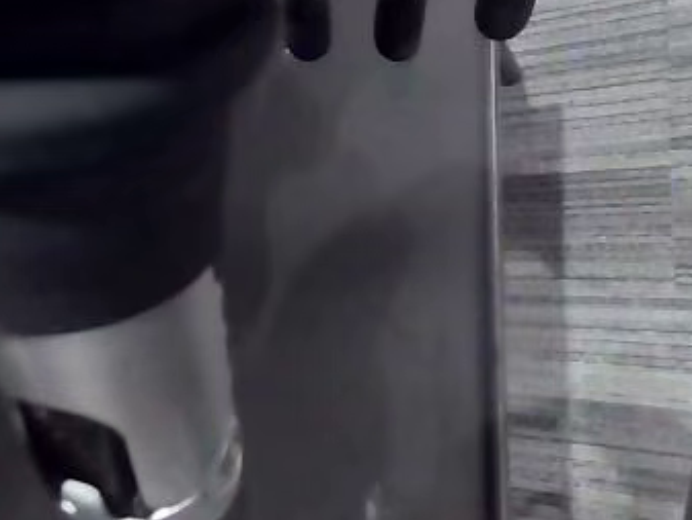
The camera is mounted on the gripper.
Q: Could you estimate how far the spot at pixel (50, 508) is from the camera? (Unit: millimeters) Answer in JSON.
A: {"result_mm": 137}
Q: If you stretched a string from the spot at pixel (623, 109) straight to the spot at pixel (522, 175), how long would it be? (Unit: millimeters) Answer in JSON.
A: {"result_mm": 111}
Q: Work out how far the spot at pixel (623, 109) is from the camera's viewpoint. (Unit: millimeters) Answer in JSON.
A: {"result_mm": 592}
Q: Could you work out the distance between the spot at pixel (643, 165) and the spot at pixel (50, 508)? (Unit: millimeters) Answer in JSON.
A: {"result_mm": 584}
